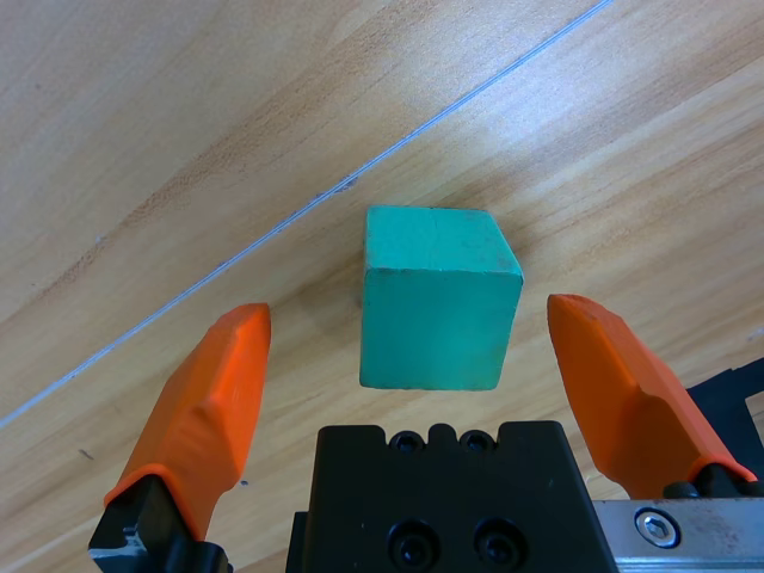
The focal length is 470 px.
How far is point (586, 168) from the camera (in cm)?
14.4
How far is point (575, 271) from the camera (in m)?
0.164
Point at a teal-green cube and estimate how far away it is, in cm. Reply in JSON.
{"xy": [444, 275], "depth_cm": 11.7}
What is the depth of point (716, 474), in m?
0.077
